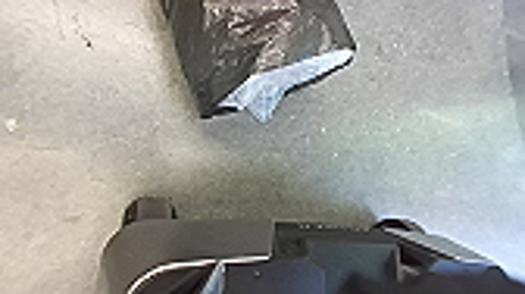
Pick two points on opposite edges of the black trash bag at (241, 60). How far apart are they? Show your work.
Actual size ≈ 26.7 cm
Endpoints: (182, 60), (348, 60)
Size in the image = 348 - 182 = 166 px
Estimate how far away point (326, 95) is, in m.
0.698
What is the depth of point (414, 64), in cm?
83.7
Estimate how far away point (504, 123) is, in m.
1.043
